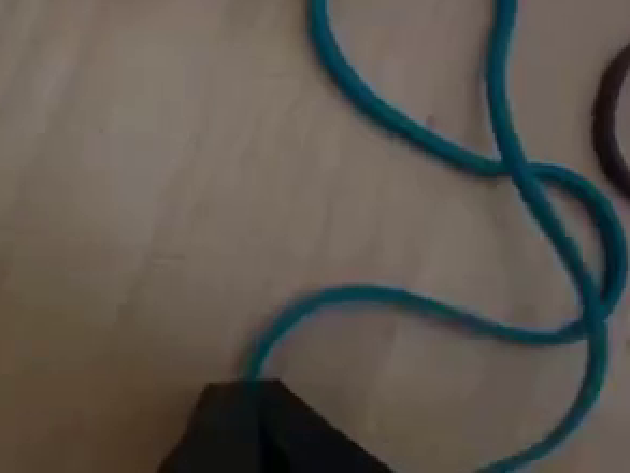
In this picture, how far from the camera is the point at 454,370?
4.8 in
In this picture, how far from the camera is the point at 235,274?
4.2 in
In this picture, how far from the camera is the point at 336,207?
4.5 in
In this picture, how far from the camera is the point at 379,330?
4.6 in
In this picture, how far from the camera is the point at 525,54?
5.2 in
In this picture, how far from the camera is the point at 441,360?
4.7 in
